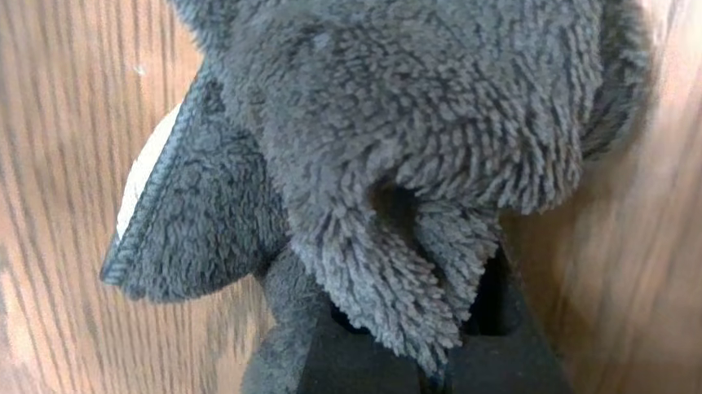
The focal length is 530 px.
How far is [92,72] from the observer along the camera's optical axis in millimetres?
207

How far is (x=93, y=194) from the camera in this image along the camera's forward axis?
0.232 metres

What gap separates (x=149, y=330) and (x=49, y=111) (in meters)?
0.107

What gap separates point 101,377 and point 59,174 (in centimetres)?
11.4

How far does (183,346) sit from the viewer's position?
242 mm

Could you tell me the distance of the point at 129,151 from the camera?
0.696 feet

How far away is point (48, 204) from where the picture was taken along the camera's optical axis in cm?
25.0

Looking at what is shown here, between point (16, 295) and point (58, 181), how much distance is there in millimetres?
95

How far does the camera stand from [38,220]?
25.8 cm

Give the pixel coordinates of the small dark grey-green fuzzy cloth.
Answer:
(412, 73)

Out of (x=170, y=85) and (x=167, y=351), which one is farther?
(x=167, y=351)

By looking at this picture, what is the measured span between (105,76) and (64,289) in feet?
0.406

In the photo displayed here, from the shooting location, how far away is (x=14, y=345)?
0.314 metres

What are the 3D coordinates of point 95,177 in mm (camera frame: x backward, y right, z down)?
(-228, -109, -8)

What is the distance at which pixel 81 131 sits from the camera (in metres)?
0.222

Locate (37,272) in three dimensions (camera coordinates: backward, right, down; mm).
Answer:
(-275, -161, 39)
